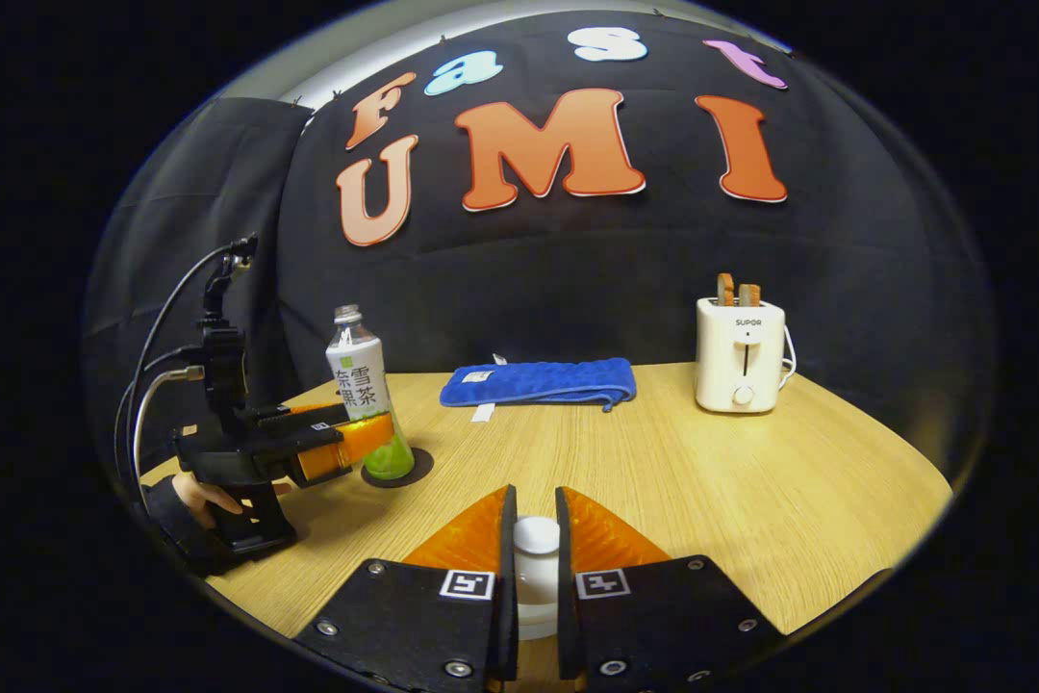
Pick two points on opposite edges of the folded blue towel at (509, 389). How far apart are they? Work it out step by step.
True size ≈ 36.2 cm
Opposite edges: (440, 393), (636, 383)
Size in the image = √((636 - 440)² + (393 - 383)²) = 196 px
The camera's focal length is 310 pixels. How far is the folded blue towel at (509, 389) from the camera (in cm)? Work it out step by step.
Distance = focal length × true size / size in the image = 310 × 36.2 / 196 = 57.3 cm
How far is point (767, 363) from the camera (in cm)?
32.4
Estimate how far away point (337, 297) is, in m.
0.754
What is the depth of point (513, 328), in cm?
68.2
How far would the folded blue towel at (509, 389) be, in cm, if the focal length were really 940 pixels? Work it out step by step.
Distance = focal length × true size / size in the image = 940 × 36.2 / 196 = 173.6 cm
